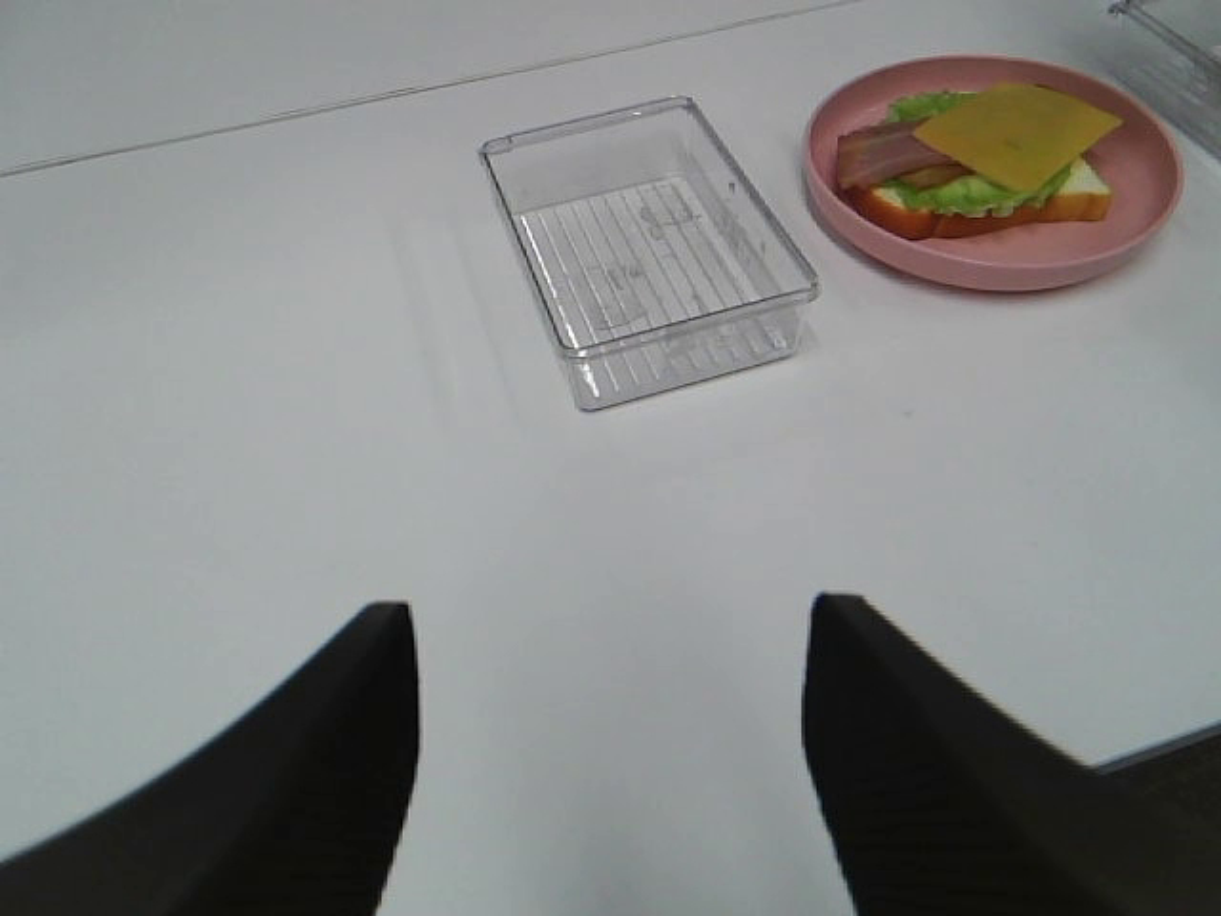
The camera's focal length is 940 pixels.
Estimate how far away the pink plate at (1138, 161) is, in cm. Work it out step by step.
Actual size ≈ 20.5 cm
Edge pixels: (806, 172), (1181, 172)
Size in the image = 1181 − 806 = 375 px
Depth = focal length × actual size / size in the image = 940 × 20.5 / 375 = 51.4 cm
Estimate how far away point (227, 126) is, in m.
0.671
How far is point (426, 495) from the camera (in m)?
0.447
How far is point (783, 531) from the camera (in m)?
0.422
